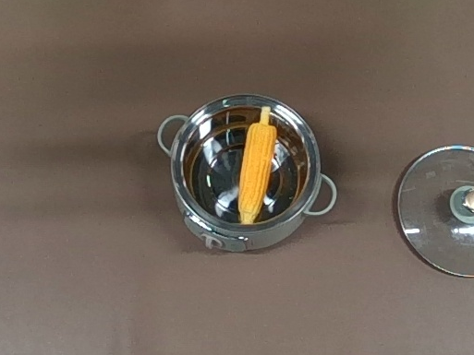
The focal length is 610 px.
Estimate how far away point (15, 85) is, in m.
1.183
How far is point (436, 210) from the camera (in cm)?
106.9
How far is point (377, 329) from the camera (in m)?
1.009
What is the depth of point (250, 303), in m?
1.028
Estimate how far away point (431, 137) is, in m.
1.122
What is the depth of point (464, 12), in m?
1.214
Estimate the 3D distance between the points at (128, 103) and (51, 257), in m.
0.318
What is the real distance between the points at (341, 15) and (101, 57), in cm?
48.5
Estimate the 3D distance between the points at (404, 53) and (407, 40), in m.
0.030
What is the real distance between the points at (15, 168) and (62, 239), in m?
0.165
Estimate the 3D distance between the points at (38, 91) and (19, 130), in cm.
8.4
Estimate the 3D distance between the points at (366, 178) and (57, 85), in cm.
61.0
